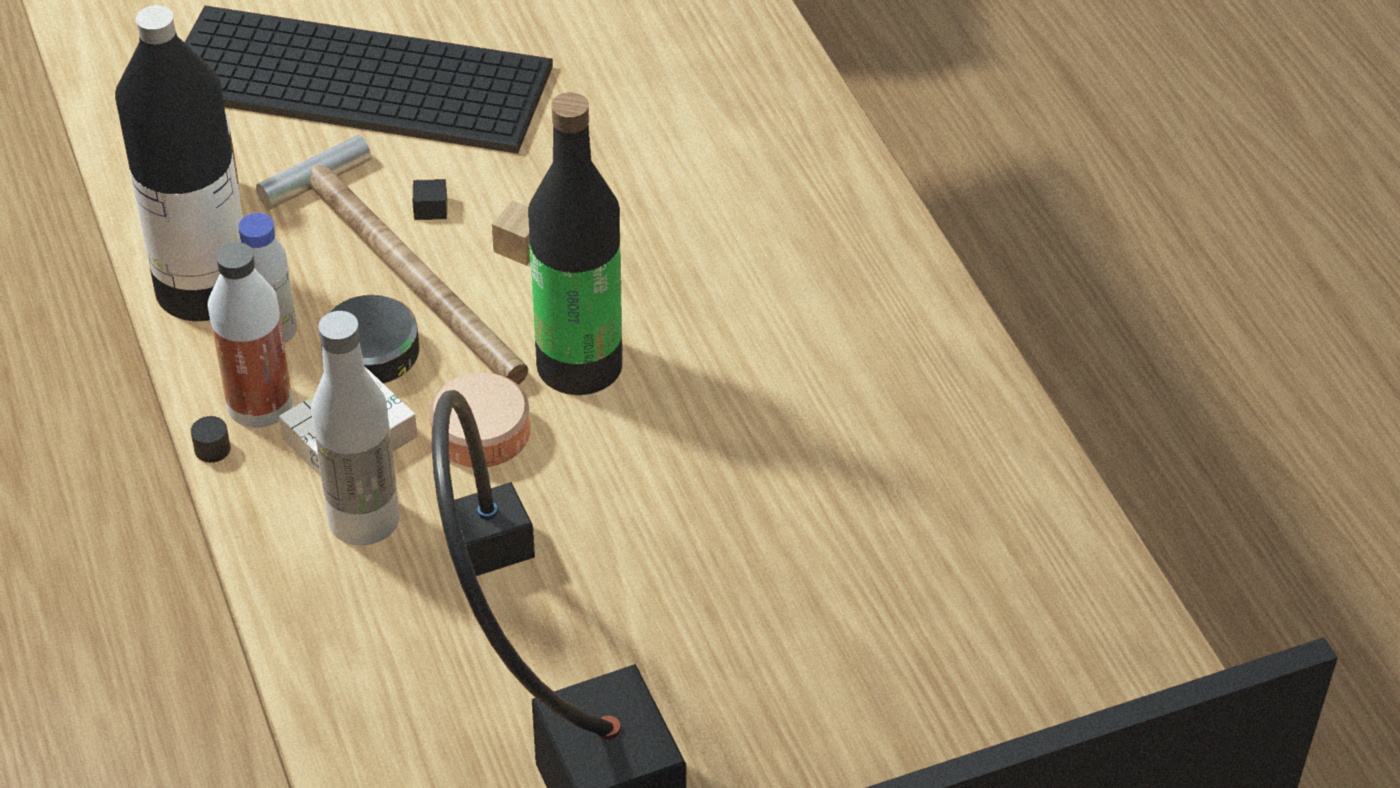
Let me know the depth of the can near [492, 415]. In metres, please.
=> 2.24 metres or so.
Along the viewing direction, how far away is the spot at [350, 67], in metres?
=> 2.57 metres, roughly.
How far does the spot at [413, 433] sit from the can near [492, 415], in metres?
=> The distance is about 0.07 metres.
Estimate how far the cap near [210, 439] lies from the bottle near [575, 261] in the physical scene. In metres, please.
=> About 0.35 metres, straight-line.
Give me the depth of the spot at [413, 433]. In metres, please.
=> About 2.26 metres.
What depth does the camera see the cap near [210, 439] at, in metres?
=> It's about 2.23 metres away.
Check whether the distance from the camera to the bottle near [575, 261] exceeds 1 metre.
=> Yes
